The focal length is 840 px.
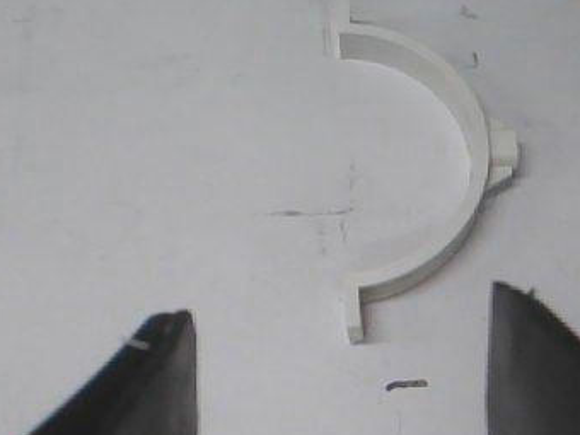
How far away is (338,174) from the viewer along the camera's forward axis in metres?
0.36

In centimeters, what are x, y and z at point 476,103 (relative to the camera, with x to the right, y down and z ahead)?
(7.8, -4.8, 34.5)

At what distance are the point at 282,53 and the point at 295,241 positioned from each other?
0.09 metres

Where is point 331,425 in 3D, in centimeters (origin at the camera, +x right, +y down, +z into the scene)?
(1.6, 7.6, 31.9)

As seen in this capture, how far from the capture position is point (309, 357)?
32.9 centimetres

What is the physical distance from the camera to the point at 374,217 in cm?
35.0

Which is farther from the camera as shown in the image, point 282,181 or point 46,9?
point 46,9

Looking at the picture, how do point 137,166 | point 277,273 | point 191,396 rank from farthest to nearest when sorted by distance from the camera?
point 137,166 > point 277,273 > point 191,396

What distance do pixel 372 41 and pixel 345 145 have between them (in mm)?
49

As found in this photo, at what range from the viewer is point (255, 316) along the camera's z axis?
33.8 centimetres

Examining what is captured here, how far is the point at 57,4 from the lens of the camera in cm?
40.8

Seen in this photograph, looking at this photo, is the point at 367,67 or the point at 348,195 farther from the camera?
the point at 367,67

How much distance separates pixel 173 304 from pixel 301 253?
0.06 meters

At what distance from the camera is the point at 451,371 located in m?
0.32

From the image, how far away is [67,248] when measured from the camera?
1.172 ft

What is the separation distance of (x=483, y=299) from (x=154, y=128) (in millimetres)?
161

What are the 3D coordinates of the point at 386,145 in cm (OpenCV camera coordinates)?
(4.2, -3.1, 36.3)

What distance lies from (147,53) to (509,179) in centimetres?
17.6

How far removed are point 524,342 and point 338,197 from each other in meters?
0.26

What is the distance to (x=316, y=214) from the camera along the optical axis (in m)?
0.35

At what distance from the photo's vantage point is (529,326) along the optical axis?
10.2 cm

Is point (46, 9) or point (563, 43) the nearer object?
point (563, 43)

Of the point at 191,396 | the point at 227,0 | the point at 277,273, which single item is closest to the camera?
the point at 191,396
